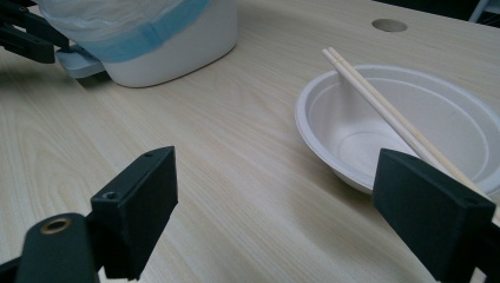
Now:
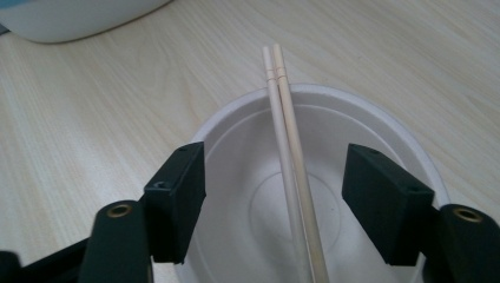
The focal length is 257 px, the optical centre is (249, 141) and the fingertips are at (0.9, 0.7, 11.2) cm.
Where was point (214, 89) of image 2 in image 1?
[279, 96]
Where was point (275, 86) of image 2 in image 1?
[342, 64]
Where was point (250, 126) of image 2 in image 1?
[328, 96]
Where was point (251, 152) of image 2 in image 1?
[330, 118]
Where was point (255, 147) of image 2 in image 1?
[331, 115]
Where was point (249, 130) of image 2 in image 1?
[327, 99]
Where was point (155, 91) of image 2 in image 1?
[235, 103]
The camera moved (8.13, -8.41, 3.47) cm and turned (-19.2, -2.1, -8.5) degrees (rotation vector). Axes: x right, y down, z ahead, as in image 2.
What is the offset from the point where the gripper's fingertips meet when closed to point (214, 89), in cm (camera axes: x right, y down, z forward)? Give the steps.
Match in image 1: (279, 96)
Lens distortion: small
Without the rotation = (279, 96) rotated by (19.2, 2.1, 8.5) degrees = (307, 4)
Parallax in x = 307 - 214 = 93 px
Pixels from centre = 307 - 249 = 58 px
Depth = (focal length · move right - pixels from centre · move ahead) / parallax = (257 · 8.13 - 58 · 3.47) / 93 = (2089.41 - 201.26) / 93 = 1888.15 / 93 = 20.3 cm
Right of the camera = (x - centre x) · depth / focal length = (214 - 249) · 20.3 / 257 = -2.8 cm
Down from the camera = (y - centre y) · depth / focal length = (89 - 141) · 20.3 / 257 = -4.1 cm
From the fingertips = (right, down, depth) - fingertips = (-2.8, -4.1, 20.3) - (0.9, 0.7, 11.2) = (-3.7, -4.8, 9.1) cm
Would the fingertips close on that exact spot? no
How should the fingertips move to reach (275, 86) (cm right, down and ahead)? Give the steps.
Match in image 1: (342, 64)
Lens distortion: small
Without the rotation = (342, 64) rotated by (19.2, 2.1, 8.5) degrees = (390, -27)
Parallax in x = 390 - 275 = 115 px
Pixels from centre = 390 - 249 = 141 px
Depth = (focal length · move right - pixels from centre · move ahead) / parallax = (257 · 8.13 - 141 · 3.47) / 115 = (2089.41 - 489.27) / 115 = 1600.14 / 115 = 13.9 cm
Right of the camera = (x - centre x) · depth / focal length = (275 - 249) · 13.9 / 257 = 1.4 cm
Down from the camera = (y - centre y) · depth / focal length = (86 - 141) · 13.9 / 257 = -3.0 cm
From the fingertips = (right, down, depth) - fingertips = (1.4, -3.0, 13.9) - (0.9, 0.7, 11.2) = (0.5, -3.7, 2.7) cm
Would the fingertips close on that exact spot? no
